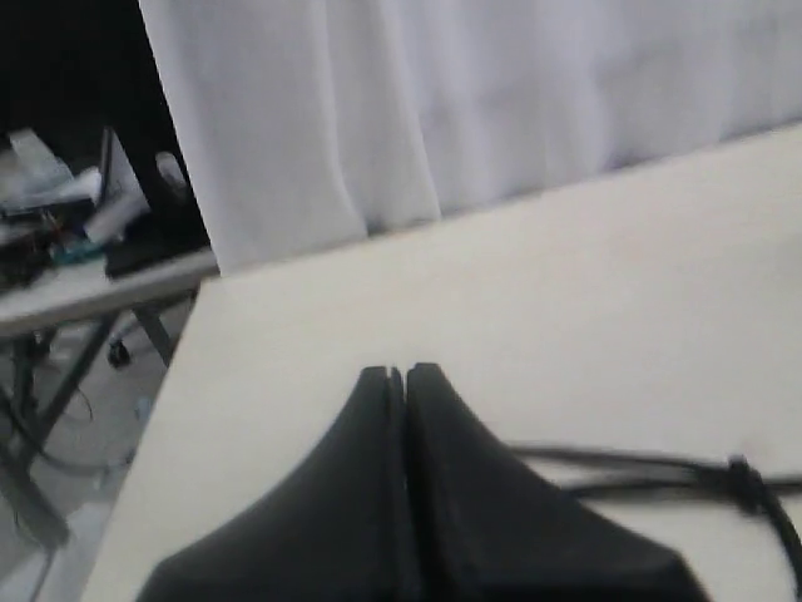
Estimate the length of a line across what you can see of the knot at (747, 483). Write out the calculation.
Physical size ~ 1.7 cm
Opposite edges: (731, 492), (761, 477)
Apparent size = sqrt((761 - 731)**2 + (492 - 477)**2) = 34 px
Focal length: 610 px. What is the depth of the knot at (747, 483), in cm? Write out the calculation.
Depth = focal length * physical size / apparent size = 610 * 1.7 / 34 = 30.5 cm
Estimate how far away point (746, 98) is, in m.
0.689
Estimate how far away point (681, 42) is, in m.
0.653
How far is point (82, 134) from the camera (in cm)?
98.4
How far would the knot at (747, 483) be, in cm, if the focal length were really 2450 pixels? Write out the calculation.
Depth = focal length * physical size / apparent size = 2450 * 1.7 / 34 = 122.5 cm
